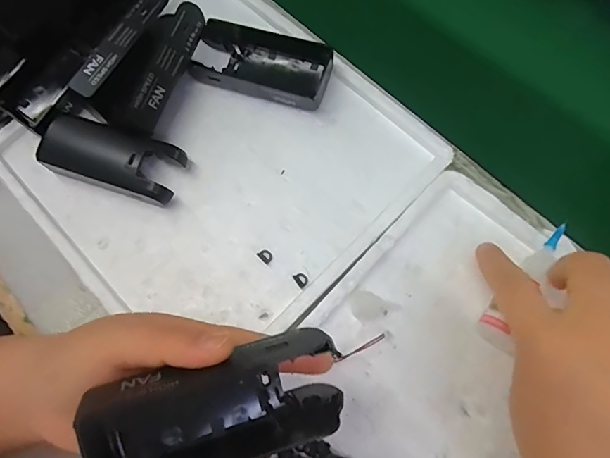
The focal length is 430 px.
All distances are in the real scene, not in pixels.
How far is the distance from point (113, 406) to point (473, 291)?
0.23 metres

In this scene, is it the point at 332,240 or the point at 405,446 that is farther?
the point at 332,240

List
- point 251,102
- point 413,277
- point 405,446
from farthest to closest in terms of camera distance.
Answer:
1. point 251,102
2. point 413,277
3. point 405,446

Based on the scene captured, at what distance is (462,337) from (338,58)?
22.0 cm

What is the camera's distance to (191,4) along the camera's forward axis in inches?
12.79

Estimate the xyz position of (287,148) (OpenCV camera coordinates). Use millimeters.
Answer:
(-14, -62, 333)

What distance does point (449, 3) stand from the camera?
1.02m

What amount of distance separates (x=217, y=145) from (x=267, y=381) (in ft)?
0.61

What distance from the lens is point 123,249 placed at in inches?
12.16

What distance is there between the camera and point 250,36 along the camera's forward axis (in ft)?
1.14

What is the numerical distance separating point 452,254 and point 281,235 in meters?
0.12

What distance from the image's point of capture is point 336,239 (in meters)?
0.31

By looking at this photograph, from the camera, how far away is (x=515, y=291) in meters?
0.24

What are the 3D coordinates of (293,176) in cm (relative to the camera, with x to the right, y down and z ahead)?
(-0.9, -4.0, 32.7)

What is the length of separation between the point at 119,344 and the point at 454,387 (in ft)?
0.67

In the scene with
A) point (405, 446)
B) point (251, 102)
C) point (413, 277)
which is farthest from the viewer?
point (251, 102)

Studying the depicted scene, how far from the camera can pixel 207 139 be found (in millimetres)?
326

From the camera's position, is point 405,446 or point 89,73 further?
point 89,73

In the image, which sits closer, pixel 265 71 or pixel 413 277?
pixel 413 277

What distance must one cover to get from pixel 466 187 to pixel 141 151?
230 millimetres

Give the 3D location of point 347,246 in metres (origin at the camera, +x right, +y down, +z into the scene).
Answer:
(0.030, 0.012, 0.305)

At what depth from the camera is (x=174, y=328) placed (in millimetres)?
200

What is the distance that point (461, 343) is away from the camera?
0.29 m
